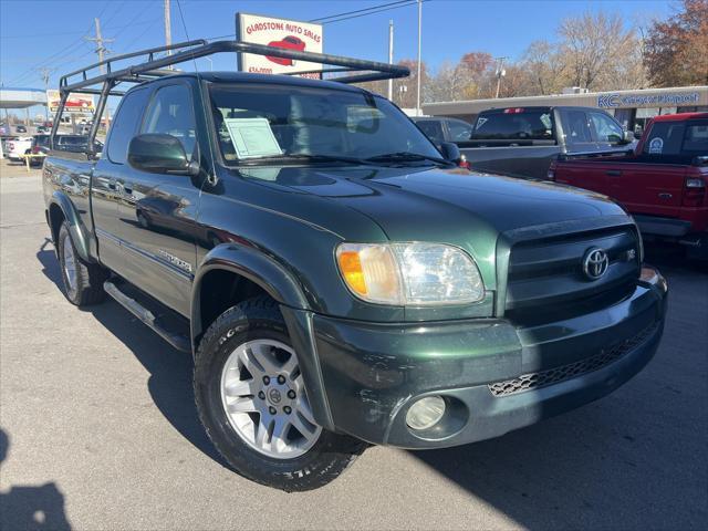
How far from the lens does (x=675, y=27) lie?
127 feet

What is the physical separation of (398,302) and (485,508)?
110 centimetres

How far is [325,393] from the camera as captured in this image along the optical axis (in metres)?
2.19

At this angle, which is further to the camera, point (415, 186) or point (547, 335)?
point (415, 186)

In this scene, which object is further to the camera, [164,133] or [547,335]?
[164,133]

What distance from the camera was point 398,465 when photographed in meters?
2.89

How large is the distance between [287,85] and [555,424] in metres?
2.59

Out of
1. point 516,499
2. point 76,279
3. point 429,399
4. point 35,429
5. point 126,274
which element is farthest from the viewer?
point 76,279

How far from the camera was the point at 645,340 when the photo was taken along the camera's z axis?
108 inches

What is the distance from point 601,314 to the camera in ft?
8.28

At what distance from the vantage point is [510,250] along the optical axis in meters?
2.27

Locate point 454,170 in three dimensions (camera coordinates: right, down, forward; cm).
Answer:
(59, -55, 337)

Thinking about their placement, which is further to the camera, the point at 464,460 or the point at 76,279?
the point at 76,279

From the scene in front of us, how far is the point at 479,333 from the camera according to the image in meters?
2.14

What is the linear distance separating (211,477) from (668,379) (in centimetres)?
299

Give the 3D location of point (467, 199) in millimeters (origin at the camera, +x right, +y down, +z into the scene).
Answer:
(498, -289, 2527)

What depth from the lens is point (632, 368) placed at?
2625 mm

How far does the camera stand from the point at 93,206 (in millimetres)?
4562

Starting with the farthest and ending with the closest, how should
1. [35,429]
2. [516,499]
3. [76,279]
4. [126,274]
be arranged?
1. [76,279]
2. [126,274]
3. [35,429]
4. [516,499]

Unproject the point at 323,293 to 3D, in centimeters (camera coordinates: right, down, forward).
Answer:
(-12, 11, 219)

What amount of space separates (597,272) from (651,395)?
5.19 feet

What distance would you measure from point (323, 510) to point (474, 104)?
4068 cm

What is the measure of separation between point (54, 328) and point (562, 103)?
3492 cm
